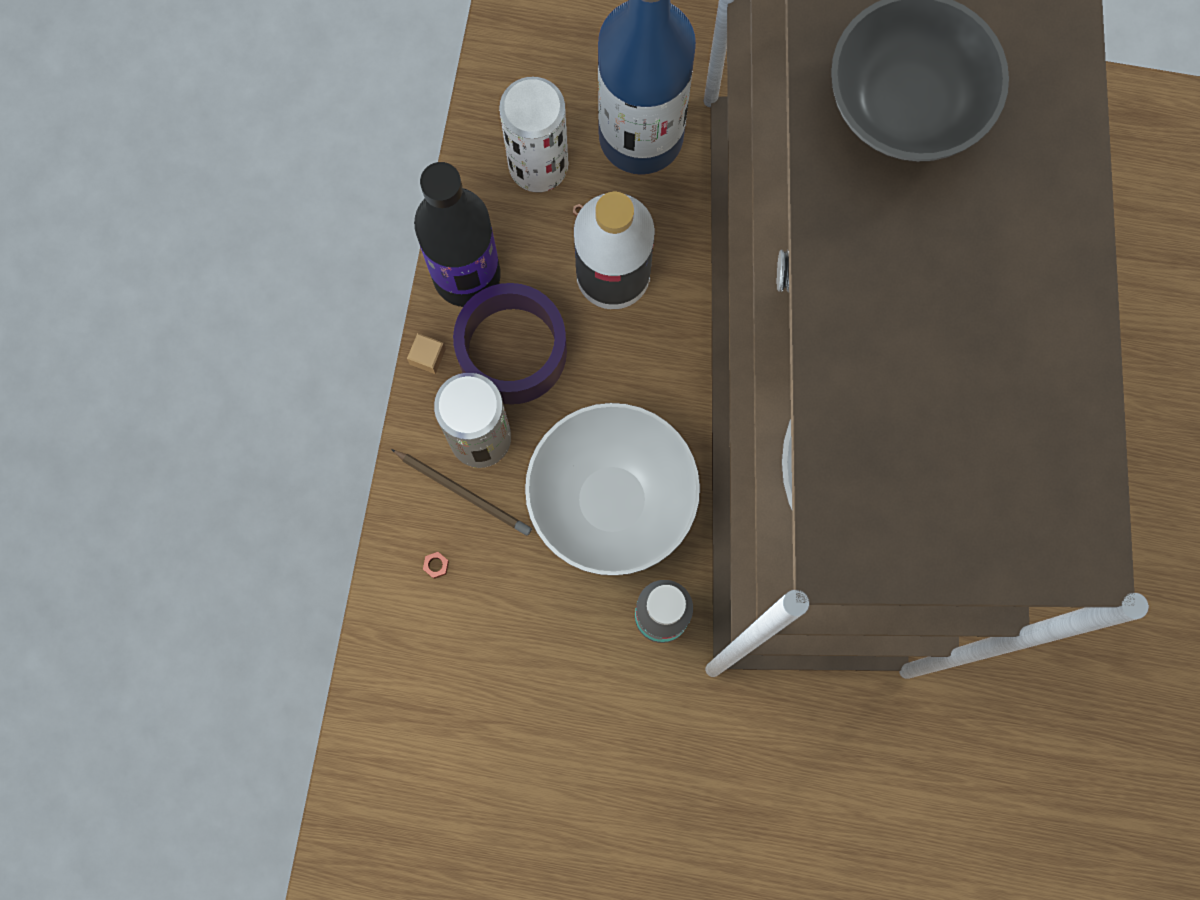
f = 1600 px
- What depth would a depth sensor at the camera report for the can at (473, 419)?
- 1.24 metres.
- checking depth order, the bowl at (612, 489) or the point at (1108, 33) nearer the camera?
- The bowl at (612, 489).
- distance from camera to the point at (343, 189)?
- 2.40 metres.
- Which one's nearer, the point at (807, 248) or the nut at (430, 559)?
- The point at (807, 248).
